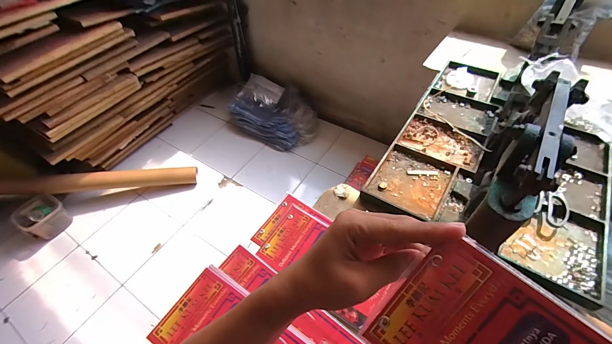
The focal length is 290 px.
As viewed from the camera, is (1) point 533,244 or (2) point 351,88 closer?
(1) point 533,244

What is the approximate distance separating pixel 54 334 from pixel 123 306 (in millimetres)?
249

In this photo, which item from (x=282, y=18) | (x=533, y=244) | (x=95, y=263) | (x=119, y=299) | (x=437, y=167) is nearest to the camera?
(x=533, y=244)

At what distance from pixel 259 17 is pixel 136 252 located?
4.404 feet

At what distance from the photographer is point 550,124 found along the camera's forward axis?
0.924 ft

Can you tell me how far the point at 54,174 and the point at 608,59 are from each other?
8.001 ft

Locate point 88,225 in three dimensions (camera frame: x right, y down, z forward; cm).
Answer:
(-112.1, 27.4, 148.7)

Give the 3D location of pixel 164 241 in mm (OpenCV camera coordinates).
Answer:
(-654, 323, 1340)

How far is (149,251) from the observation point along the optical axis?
4.315ft

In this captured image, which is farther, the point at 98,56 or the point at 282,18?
the point at 282,18

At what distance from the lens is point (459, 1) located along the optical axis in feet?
3.378

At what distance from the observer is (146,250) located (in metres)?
1.311

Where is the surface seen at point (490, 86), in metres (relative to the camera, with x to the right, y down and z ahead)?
(0.459, -0.212, 0.717)

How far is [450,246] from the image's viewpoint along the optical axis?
0.206 metres

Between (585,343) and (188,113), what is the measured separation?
83.65 inches

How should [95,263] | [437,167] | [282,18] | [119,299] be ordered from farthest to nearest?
[282,18]
[95,263]
[119,299]
[437,167]

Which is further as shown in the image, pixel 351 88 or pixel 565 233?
pixel 351 88

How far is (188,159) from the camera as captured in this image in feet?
5.521

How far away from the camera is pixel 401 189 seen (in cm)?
53.1

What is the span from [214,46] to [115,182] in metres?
0.978

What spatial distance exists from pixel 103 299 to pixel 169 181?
1.930 ft

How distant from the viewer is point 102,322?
3.755 ft

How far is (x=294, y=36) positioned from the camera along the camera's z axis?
1.586 metres
